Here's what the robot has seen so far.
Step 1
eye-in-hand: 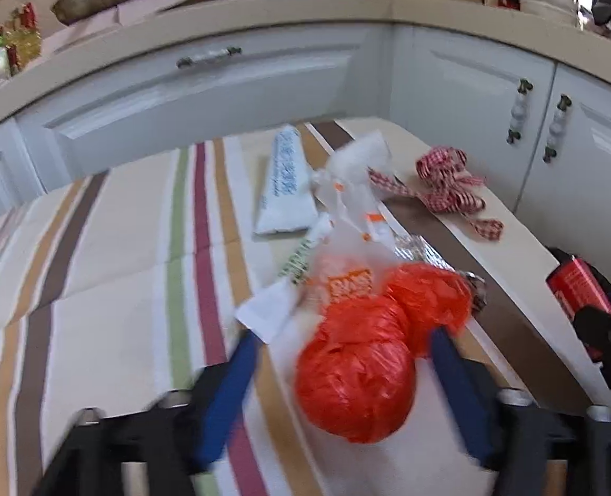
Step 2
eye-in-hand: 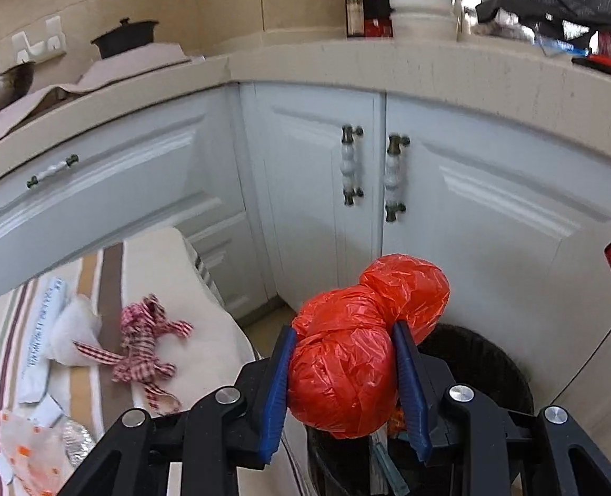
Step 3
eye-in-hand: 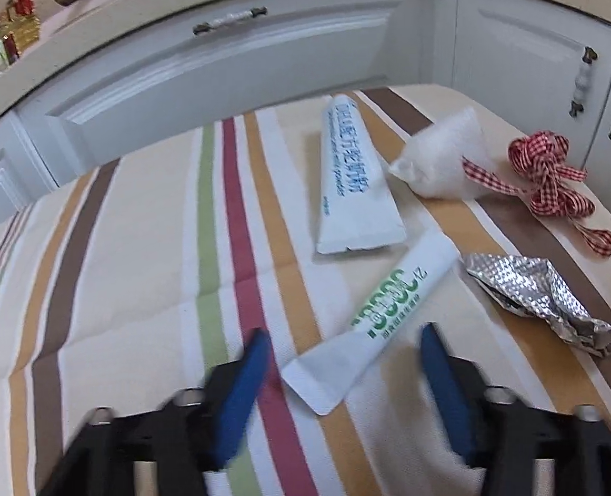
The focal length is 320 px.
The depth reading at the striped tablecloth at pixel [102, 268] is 18.6 centimetres.
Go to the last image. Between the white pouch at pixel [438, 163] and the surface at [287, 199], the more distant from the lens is the surface at [287, 199].
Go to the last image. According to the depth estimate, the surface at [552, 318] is 10.3 centimetres from the camera.
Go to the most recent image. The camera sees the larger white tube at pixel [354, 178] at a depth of 17.3 centimetres.
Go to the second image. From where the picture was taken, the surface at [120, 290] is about 28.1 centimetres away.
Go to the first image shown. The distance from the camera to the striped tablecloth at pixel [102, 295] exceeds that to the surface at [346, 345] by 7.9 centimetres.
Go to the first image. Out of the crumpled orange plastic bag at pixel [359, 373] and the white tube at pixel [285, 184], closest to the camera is the crumpled orange plastic bag.
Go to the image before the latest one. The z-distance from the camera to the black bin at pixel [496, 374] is 35.5 centimetres.
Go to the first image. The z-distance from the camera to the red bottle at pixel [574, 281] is 11.4 centimetres.
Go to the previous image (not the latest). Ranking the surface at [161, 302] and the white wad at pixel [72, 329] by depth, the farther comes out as the surface at [161, 302].
